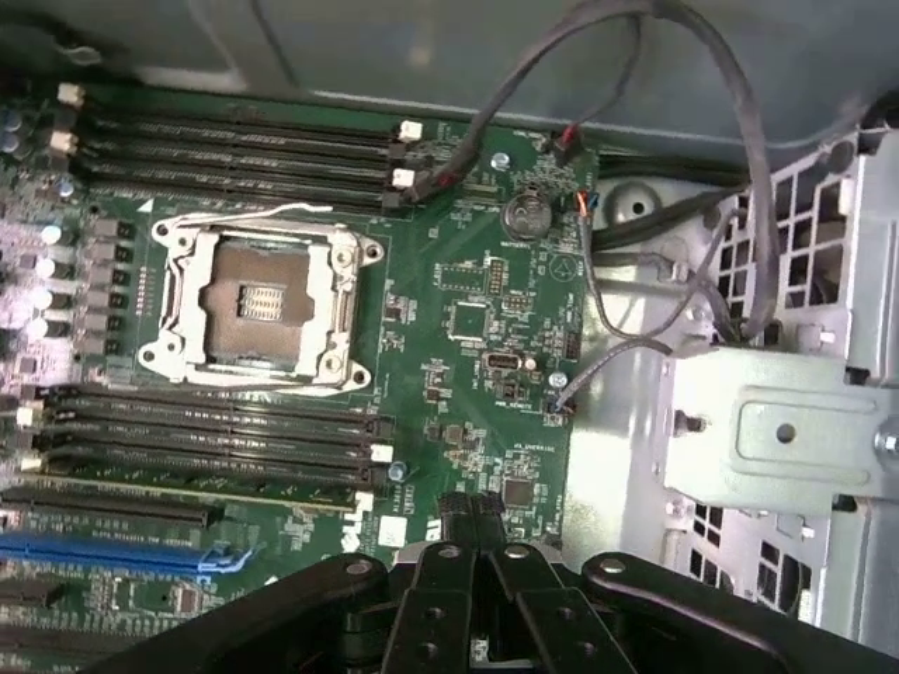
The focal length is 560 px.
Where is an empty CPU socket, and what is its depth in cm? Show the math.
Position in the image: (263, 302)
Opposite edges: (252, 385), (269, 218)
Size in the image = √((269 - 252)² + (385 - 218)²) = 168 px
Real size ≈ 7.4 cm
Distance = focal length × real size / size in the image = 560 × 7.4 / 168 = 24.7 cm
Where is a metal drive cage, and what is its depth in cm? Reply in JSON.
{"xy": [787, 421], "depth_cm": 17.0}
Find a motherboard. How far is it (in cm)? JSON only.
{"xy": [464, 311], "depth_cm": 24.8}
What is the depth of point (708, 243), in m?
0.269
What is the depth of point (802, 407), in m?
0.170
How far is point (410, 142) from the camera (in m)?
0.235
